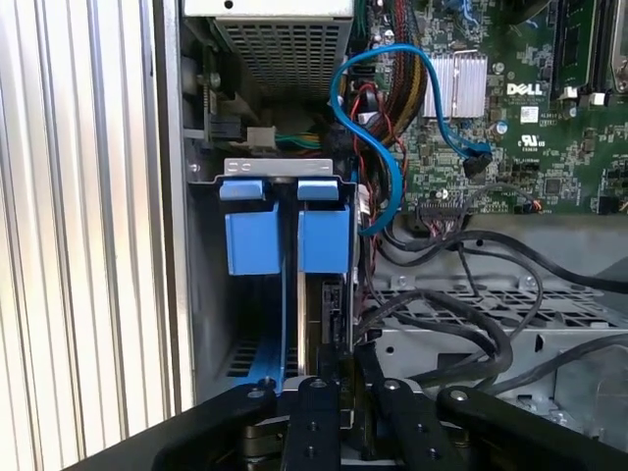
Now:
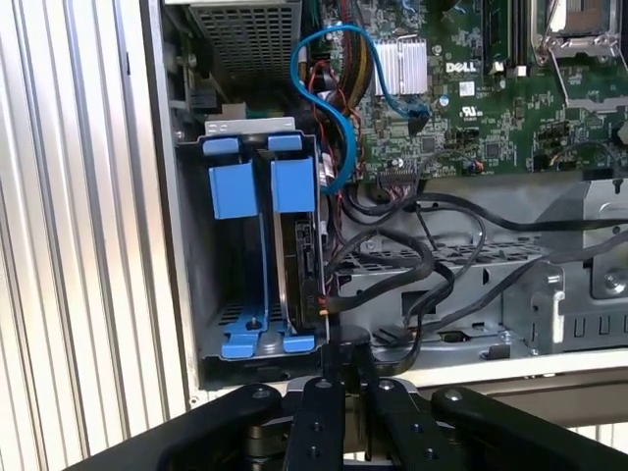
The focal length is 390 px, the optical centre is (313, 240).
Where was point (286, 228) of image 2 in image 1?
[311, 288]
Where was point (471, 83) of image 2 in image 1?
[535, 109]
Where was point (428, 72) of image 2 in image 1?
[486, 93]
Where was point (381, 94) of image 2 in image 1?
[430, 117]
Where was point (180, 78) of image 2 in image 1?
[199, 101]
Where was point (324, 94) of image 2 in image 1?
[366, 117]
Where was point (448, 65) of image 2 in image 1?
[510, 86]
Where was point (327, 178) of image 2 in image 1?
[362, 214]
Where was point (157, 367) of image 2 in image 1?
[162, 393]
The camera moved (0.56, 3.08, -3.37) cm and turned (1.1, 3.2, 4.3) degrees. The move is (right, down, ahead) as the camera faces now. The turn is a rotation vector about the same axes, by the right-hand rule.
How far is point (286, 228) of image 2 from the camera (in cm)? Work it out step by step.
Match in image 1: (311, 288)
Lens distortion: small
With the camera's turn undone = (311, 288) rotated by (-1.1, -3.2, -4.3) degrees = (293, 297)
Parallax in y = 297 - 228 = 69 px
Pixels from centre = 297 - 240 = 57 px
Depth = (focal length * move down - pixels from centre * move ahead) / parallax = (390 * 3.08 - 57 * (-3.37)) / 69 = (1201.2 - (-192.09)) / 69 = 1393.29 / 69 = 20.2 cm
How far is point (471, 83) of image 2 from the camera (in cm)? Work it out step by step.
Match in image 1: (535, 109)
Lens distortion: small
With the camera's turn undone = (535, 109) rotated by (-1.1, -3.2, -4.3) degrees = (496, 106)
Parallax in x = 496 - 471 = 25 px
Pixels from centre = 496 - 313 = 183 px
Depth = (focal length * move right - pixels from centre * move ahead) / parallax = (390 * 0.56 - 183 * (-3.37)) / 25 = (218.4 - (-616.71)) / 25 = 835.11 / 25 = 33.4 cm
